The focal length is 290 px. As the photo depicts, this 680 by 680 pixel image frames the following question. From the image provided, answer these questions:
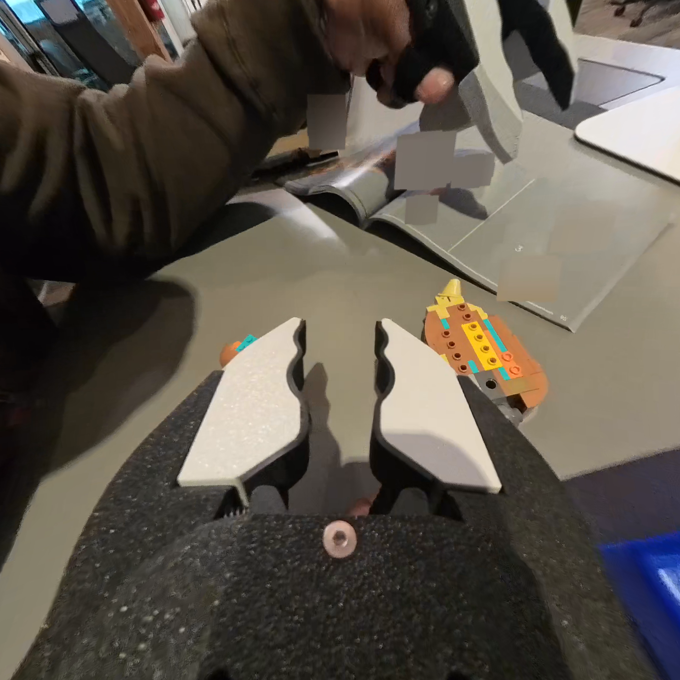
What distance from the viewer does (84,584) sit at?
0.154 ft

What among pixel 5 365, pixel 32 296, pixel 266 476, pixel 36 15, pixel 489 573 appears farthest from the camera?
pixel 36 15

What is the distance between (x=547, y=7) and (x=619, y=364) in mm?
222

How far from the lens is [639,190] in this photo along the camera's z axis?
0.737 ft

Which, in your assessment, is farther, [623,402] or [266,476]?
[623,402]

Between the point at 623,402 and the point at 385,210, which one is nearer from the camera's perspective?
the point at 623,402

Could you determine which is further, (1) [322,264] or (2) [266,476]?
(1) [322,264]

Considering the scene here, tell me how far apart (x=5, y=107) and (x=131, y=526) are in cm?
31.2

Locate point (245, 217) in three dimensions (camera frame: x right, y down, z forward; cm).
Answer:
(-11.0, -14.3, 33.3)

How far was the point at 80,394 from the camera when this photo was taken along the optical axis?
9.17 inches

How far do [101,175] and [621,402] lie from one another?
39.8cm

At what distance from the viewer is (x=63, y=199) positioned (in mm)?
232

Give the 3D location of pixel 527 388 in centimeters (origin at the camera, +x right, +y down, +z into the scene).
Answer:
(9.5, 2.5, 14.5)

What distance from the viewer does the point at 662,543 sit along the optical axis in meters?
0.075

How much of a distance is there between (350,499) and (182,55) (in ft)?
1.100

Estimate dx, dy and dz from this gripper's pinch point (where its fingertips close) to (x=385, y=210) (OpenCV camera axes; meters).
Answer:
(0.040, -0.104, 0.104)

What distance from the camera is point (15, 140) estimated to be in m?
0.204

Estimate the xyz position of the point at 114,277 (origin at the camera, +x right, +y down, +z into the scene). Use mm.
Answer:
(-245, -68, 310)

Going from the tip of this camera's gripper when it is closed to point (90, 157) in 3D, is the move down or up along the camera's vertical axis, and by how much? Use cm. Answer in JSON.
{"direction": "up", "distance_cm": 14.1}

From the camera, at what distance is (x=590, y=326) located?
173 millimetres

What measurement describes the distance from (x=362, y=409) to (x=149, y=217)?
0.852ft

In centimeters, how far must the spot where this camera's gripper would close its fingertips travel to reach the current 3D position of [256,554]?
10.7

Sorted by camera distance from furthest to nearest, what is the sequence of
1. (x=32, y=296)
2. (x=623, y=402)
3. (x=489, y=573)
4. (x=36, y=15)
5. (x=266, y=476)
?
(x=36, y=15) → (x=32, y=296) → (x=623, y=402) → (x=266, y=476) → (x=489, y=573)

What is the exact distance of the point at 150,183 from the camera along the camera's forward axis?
24.9 centimetres

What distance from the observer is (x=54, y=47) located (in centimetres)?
286.3

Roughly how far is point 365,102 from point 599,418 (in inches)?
20.42

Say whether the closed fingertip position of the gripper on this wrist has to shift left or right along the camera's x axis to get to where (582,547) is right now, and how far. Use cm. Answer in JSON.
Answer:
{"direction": "right", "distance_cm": 4.6}
